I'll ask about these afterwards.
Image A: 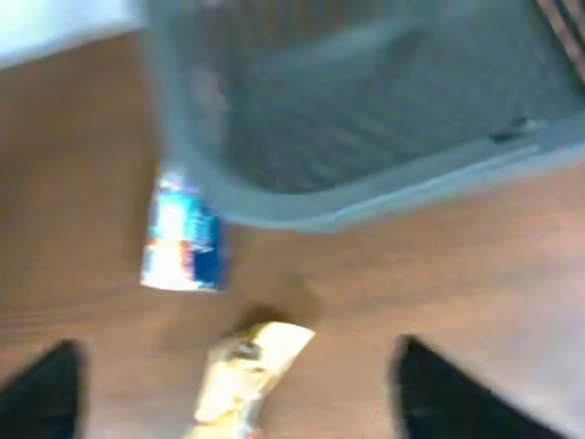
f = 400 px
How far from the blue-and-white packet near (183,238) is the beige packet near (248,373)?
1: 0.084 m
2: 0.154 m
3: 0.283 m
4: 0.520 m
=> 2
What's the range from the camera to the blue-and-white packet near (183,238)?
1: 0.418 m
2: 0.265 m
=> 1
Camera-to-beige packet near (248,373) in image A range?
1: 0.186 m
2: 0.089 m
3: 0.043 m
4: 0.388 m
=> 4
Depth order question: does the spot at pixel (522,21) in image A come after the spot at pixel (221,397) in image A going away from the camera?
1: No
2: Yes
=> 2
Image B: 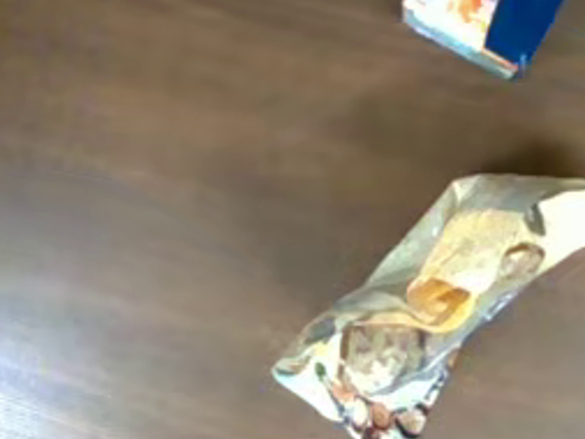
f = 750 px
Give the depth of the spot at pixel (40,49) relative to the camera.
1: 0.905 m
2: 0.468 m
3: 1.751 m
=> 2
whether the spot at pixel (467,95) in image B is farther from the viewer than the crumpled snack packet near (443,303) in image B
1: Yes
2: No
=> 1
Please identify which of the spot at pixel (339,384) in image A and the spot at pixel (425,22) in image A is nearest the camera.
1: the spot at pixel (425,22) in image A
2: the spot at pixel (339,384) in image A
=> 2
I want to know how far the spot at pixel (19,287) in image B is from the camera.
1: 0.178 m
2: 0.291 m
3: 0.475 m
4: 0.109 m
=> 3
